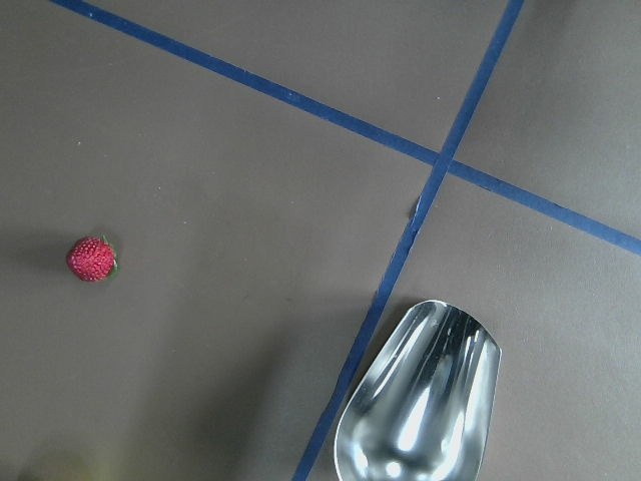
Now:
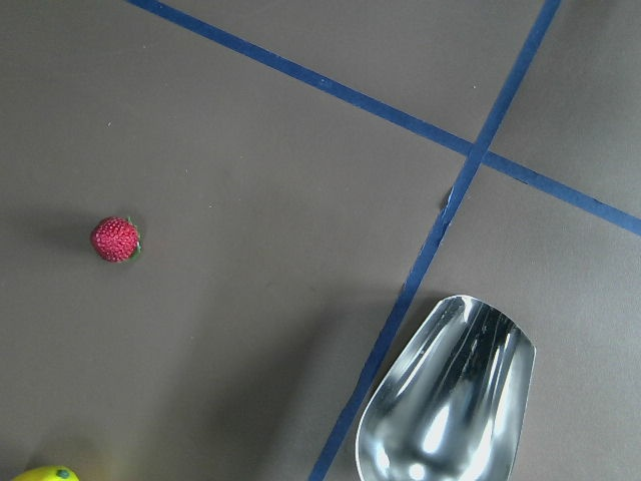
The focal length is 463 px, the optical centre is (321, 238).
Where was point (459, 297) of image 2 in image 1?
[429, 301]
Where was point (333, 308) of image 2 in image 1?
[309, 316]
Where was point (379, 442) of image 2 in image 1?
[356, 443]
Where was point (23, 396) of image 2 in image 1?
[9, 414]
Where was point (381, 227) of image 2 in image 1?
[352, 237]
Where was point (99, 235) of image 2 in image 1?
[75, 258]
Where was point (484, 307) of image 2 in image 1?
[453, 310]
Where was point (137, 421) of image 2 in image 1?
[124, 433]
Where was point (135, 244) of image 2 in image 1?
[112, 262]
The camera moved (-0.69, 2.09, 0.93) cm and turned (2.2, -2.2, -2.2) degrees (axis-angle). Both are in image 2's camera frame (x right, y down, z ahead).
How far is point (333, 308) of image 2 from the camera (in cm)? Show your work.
Match in image 1: (309, 316)
Lens distortion: small
Corrected for the turn = (309, 316) rotated by (-2.2, 2.2, 2.2) degrees = (323, 334)
Disparity in y = 334 - 308 = 26 px
Pixels from centre = 334 - 238 = 96 px
Depth = (focal length * move down - pixels from centre * move ahead) / disparity = (463 * 2.09 - 96 * 0.93) / 26 = (967.67 - 89.28) / 26 = 878.39 / 26 = 33.8 cm
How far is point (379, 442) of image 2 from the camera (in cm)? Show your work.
Match in image 1: (356, 443)
Lens distortion: small
Corrected for the turn = (356, 443) rotated by (-2.2, 2.2, 2.2) degrees = (366, 467)
Disparity in y = 467 - 442 = 25 px
Pixels from centre = 467 - 238 = 229 px
Depth = (focal length * move down - pixels from centre * move ahead) / disparity = (463 * 2.09 - 229 * 0.93) / 25 = (967.67 - 212.97) / 25 = 754.7 / 25 = 30.2 cm
